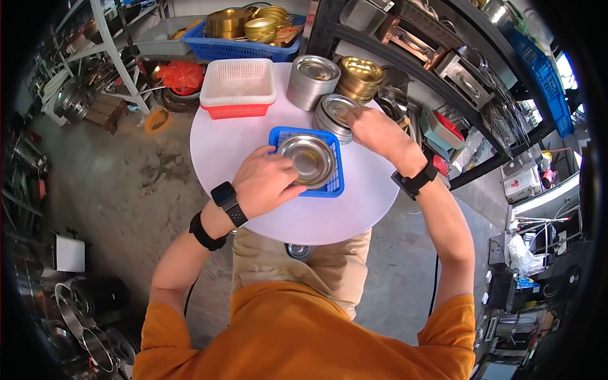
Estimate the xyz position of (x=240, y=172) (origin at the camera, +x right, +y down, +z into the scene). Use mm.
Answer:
(-89, -26, 289)

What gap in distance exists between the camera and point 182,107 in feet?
3.595

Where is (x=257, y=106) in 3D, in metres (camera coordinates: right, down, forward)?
(-0.096, -0.191, 0.412)

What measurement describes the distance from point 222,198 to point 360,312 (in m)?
1.108

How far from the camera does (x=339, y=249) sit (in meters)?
0.572

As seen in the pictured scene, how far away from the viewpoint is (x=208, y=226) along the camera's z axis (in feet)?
0.858

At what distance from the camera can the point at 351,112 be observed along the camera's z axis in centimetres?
34.2

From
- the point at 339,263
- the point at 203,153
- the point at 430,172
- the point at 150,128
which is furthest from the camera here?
the point at 150,128

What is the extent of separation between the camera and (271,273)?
1.735 ft

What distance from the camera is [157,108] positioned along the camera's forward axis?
1174 millimetres

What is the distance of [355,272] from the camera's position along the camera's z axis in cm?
51.1

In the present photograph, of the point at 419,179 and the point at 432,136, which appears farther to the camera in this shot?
the point at 432,136

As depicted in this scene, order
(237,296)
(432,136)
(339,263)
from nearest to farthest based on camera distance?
1. (237,296)
2. (339,263)
3. (432,136)

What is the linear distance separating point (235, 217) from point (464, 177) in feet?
4.357

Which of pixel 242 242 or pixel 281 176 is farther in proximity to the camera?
pixel 242 242

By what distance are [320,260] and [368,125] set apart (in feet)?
1.467

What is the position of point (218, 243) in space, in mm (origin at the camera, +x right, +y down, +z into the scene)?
(-127, 85, 281)

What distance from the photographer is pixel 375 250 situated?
1114mm

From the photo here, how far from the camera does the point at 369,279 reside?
103.6 centimetres

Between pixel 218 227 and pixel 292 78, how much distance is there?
375 millimetres

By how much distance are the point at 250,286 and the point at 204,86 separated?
52.8 cm

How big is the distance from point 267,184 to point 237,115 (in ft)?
0.832
